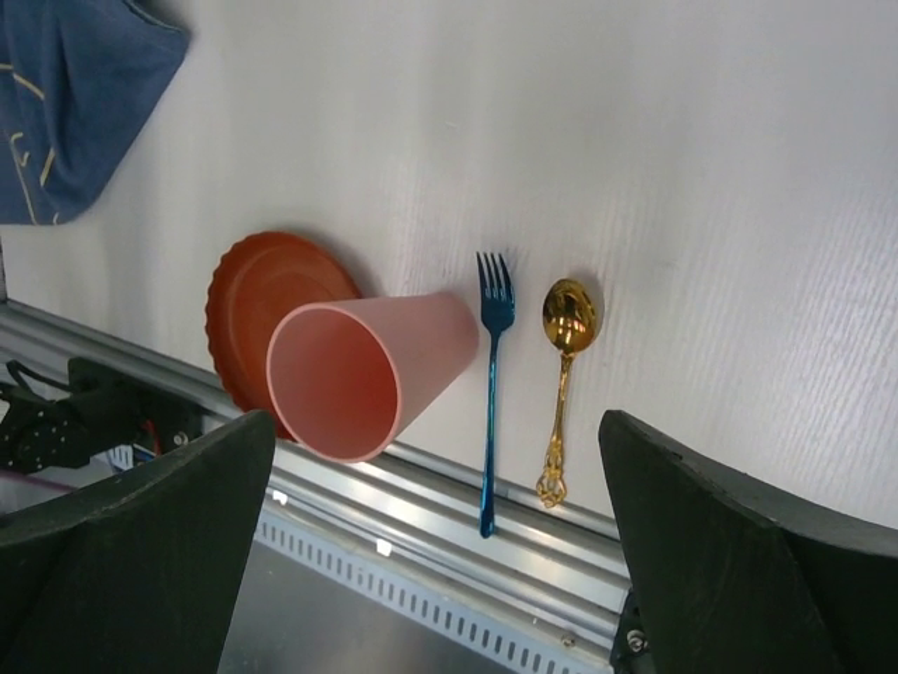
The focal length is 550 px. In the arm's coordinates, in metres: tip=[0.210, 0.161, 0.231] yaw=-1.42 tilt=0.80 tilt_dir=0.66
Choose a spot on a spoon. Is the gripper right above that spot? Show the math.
Spoon: pixel (571, 322)
Spot straight below the gripper: (590, 316)
Offset right in the image ≈ -0.010 m
Offset up in the image ≈ -0.004 m
Image right, in the arm's axes = (cos(yaw), sin(yaw)) = (cos(-1.42), sin(-1.42)) = (0.150, -0.989)
Image up, in the arm's axes = (-sin(yaw), cos(yaw)) = (0.989, 0.150)
Move = offset right × image right + offset up × image up = -0.010 × (0.150, -0.989) + (-0.004) × (0.989, 0.150) = (-0.005, 0.009) m
New position = tip + move = (0.210, 0.161) + (-0.005, 0.009) = (0.205, 0.170) m
Distance to move = √((-0.005)² + 0.009²) = 0.010 m
Lined up (within 0.02 m)? 0.010 < 0.02, so yes
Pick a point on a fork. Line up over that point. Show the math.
Fork: pixel (497, 291)
Spot straight below the gripper: (590, 316)
Offset right in the image ≈ -0.064 m
Offset up in the image ≈ 0.010 m
Image right, in the arm's axes = (cos(yaw), sin(yaw)) = (cos(-1.42), sin(-1.42)) = (0.150, -0.989)
Image up, in the arm's axes = (-sin(yaw), cos(yaw)) = (0.989, 0.150)
Move = offset right × image right + offset up × image up = -0.064 × (0.150, -0.989) + 0.010 × (0.989, 0.150) = (0.000, 0.065) m
New position = tip + move = (0.210, 0.161) + (0.000, 0.065) = (0.210, 0.226) m
Distance to move = √(0.000² + 0.065²) = 0.065 m
Lined up before moving (within 0.02 m)? 0.065 ≥ 0.02, so no
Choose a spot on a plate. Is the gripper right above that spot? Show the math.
Plate: pixel (275, 273)
Spot straight below the gripper: (590, 316)
Offset right in the image ≈ -0.259 m
Offset up in the image ≈ 0.014 m
Image right, in the arm's axes = (cos(yaw), sin(yaw)) = (cos(-1.42), sin(-1.42)) = (0.150, -0.989)
Image up, in the arm's axes = (-sin(yaw), cos(yaw)) = (0.989, 0.150)
Move = offset right × image right + offset up × image up = -0.259 × (0.150, -0.989) + 0.014 × (0.989, 0.150) = (-0.025, 0.258) m
New position = tip + move = (0.210, 0.161) + (-0.025, 0.258) = (0.185, 0.419) m
Distance to move = √((-0.025)² + 0.258²) = 0.259 m
Lined up (within 0.02 m)? 0.259 ≥ 0.02, so no
